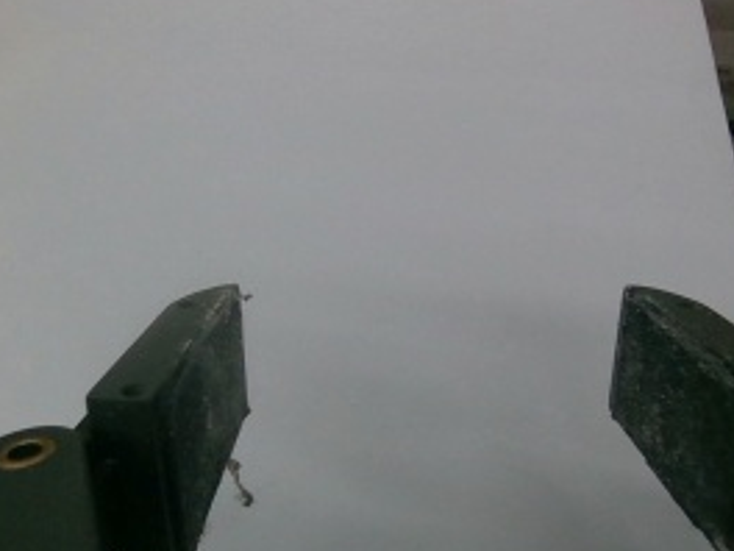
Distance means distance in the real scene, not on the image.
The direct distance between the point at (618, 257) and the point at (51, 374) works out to 14.9 centimetres.
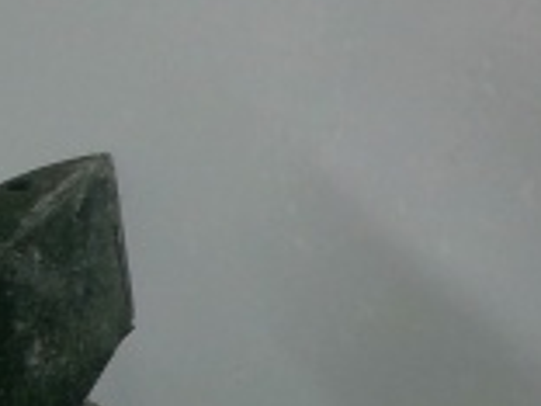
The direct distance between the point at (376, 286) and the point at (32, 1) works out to 11.2 centimetres.
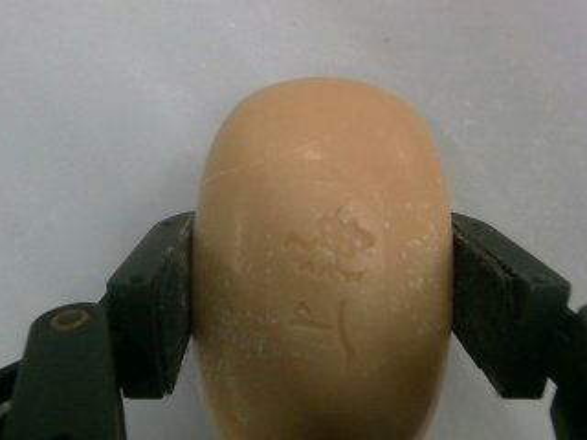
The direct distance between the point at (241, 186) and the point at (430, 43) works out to 7.3 centimetres.
